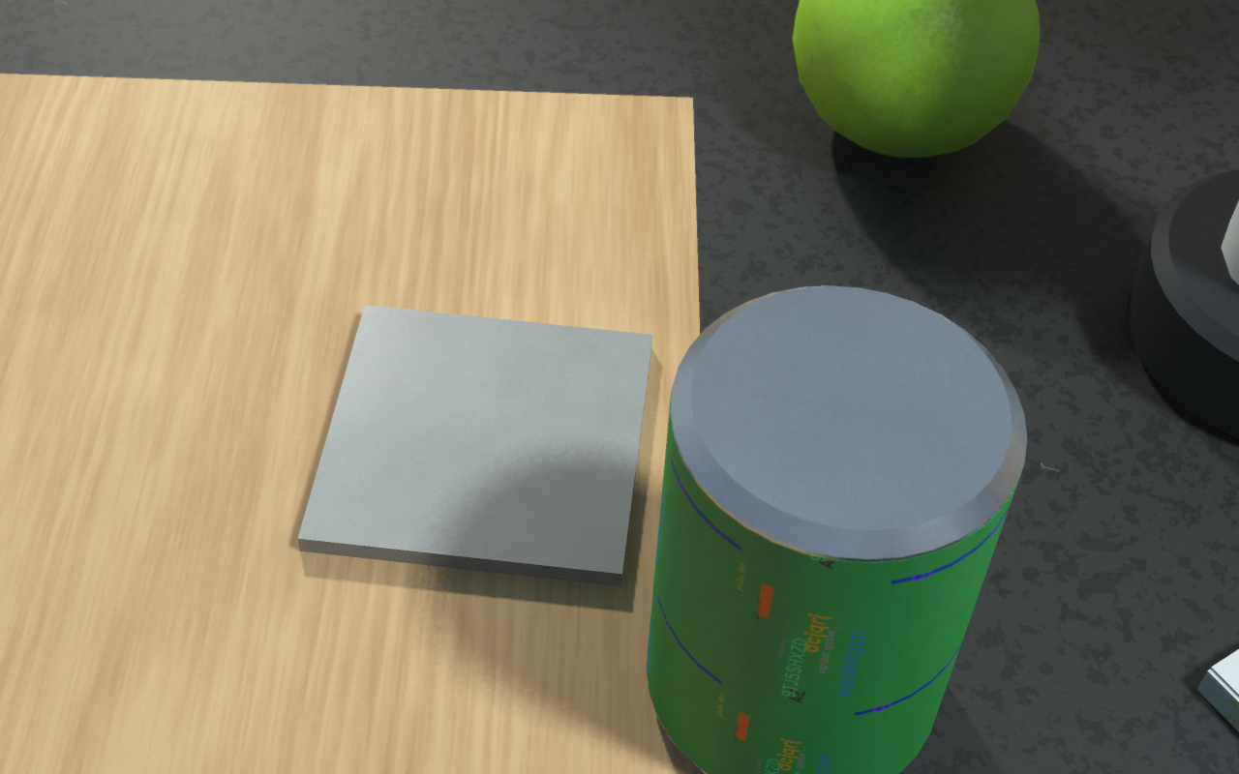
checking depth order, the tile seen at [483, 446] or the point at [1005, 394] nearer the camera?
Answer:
the point at [1005, 394]
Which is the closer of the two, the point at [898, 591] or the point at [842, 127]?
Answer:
the point at [898, 591]
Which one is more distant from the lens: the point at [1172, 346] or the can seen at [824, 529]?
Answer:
the point at [1172, 346]
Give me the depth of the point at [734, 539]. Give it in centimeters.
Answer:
33.6 cm
